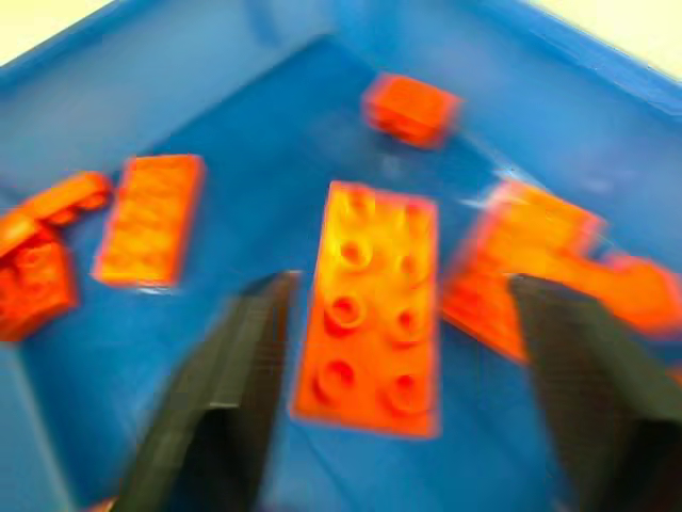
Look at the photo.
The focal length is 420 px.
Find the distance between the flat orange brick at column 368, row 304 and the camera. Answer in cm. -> About 10.7 cm
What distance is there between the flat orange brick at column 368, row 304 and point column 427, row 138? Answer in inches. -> About 3.9 in
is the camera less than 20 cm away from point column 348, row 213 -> Yes
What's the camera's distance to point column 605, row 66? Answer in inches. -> About 4.9 in
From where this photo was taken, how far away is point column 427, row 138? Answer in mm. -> About 177 mm
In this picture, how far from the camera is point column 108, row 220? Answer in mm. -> About 180 mm
